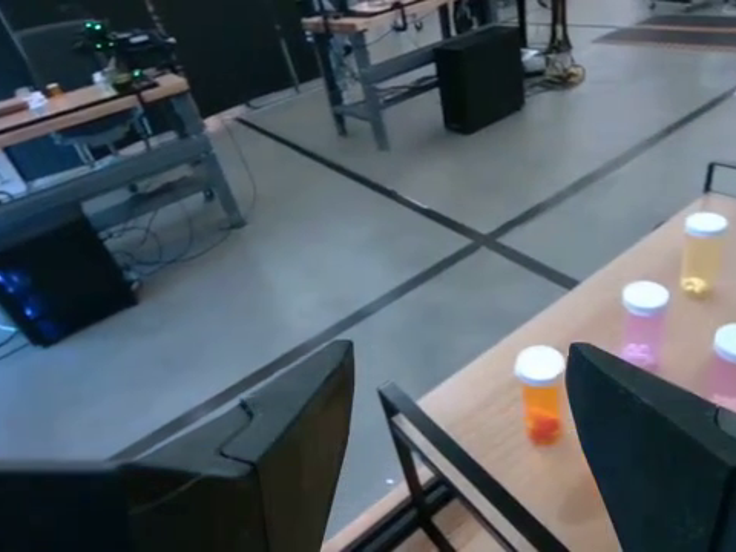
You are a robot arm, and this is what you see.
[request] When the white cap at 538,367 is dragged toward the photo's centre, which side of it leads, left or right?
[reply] Left.
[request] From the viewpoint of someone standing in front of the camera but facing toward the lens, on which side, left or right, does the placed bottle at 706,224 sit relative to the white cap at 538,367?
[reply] Left.
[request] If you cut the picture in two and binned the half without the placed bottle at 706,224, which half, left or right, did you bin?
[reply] Left.
